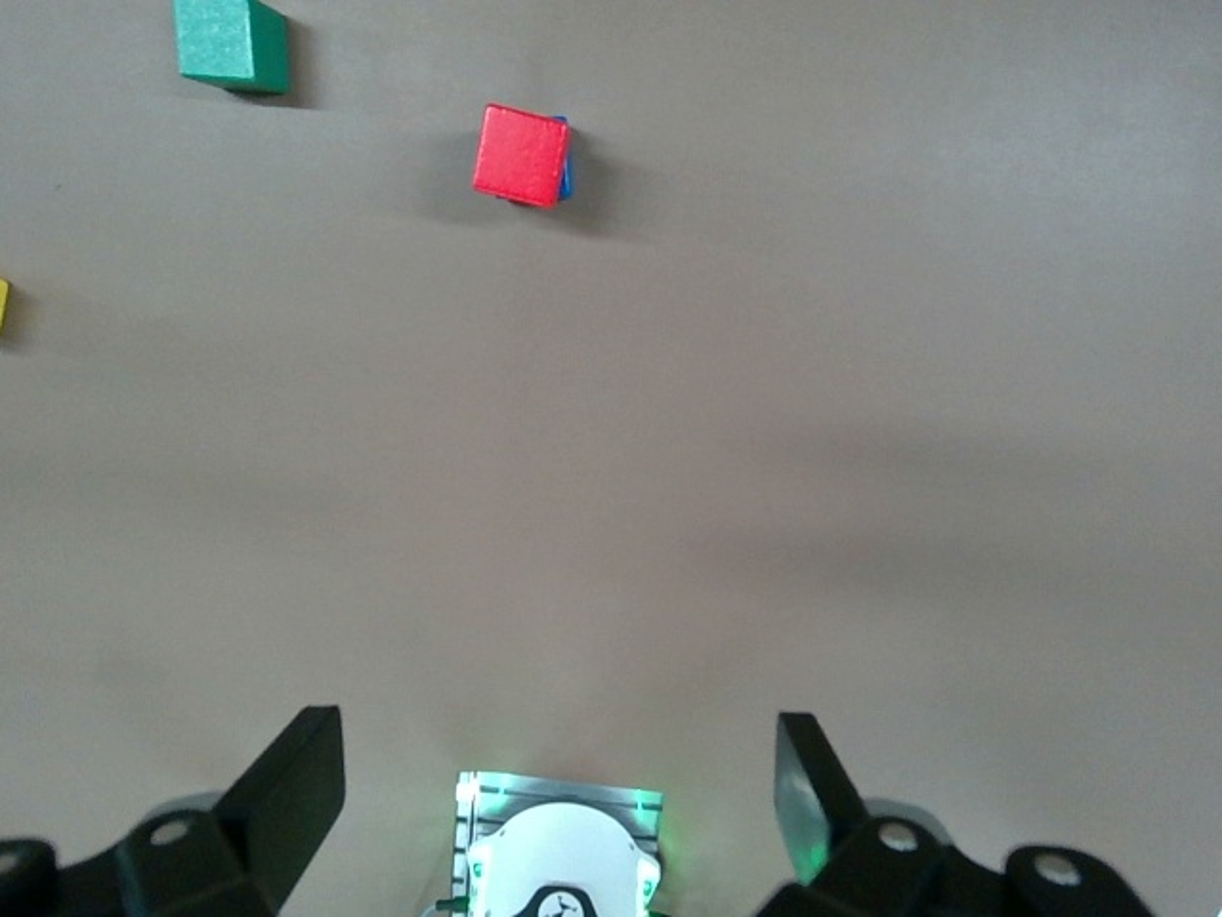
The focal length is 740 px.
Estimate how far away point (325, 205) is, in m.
0.539
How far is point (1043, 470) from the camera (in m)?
0.591
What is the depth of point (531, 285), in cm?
55.5
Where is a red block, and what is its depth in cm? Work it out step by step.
Position in the image: (516, 151)
Edges: (517, 204), (535, 114)
Apparent size = √((535 - 517)² + (204 - 114)²) = 92 px
Physical size ≈ 5.2 cm
Depth = focal length × physical size / apparent size = 740 × 5.2 / 92 = 41.8 cm
